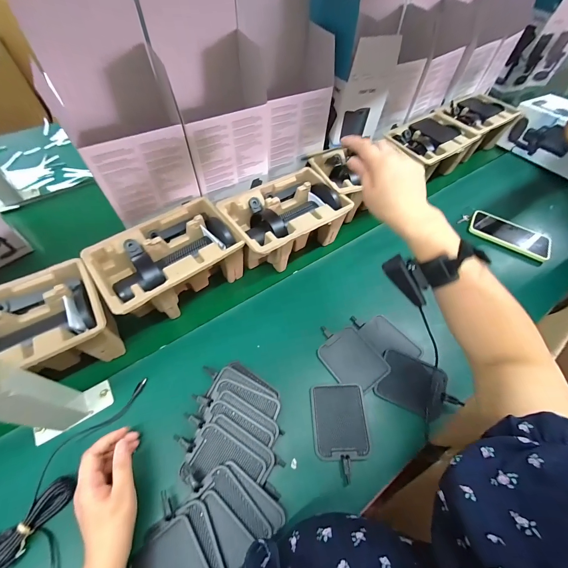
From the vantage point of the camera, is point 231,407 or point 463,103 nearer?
point 231,407

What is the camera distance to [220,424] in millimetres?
371

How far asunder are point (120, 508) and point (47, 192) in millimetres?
686

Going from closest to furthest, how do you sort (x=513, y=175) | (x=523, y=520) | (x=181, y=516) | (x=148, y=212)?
(x=523, y=520) → (x=181, y=516) → (x=148, y=212) → (x=513, y=175)

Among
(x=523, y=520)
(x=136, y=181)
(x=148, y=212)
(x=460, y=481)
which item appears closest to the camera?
(x=523, y=520)

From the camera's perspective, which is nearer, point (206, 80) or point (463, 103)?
point (206, 80)

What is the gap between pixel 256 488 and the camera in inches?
13.18

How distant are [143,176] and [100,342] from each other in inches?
10.60

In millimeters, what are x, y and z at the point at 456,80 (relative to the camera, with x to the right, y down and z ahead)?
(478, -563, 746)

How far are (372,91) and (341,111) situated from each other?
7.3cm

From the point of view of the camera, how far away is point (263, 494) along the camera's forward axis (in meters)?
0.333

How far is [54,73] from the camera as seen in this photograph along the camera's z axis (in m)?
0.379

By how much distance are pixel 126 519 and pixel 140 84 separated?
1.988 ft

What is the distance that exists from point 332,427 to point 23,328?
1.552 feet

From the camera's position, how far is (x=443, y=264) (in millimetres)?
301

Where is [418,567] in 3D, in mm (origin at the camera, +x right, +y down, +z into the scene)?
(97, 204, 194)

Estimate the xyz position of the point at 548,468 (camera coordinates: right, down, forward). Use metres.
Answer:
(0.183, 0.127, 0.186)

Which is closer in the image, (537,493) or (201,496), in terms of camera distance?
(537,493)

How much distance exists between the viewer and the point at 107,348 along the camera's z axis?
0.413 metres

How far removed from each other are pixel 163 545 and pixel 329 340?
1.106 ft

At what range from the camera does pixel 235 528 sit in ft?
1.034

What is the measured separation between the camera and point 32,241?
0.658 m

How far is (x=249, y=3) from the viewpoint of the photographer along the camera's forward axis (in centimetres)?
44.2
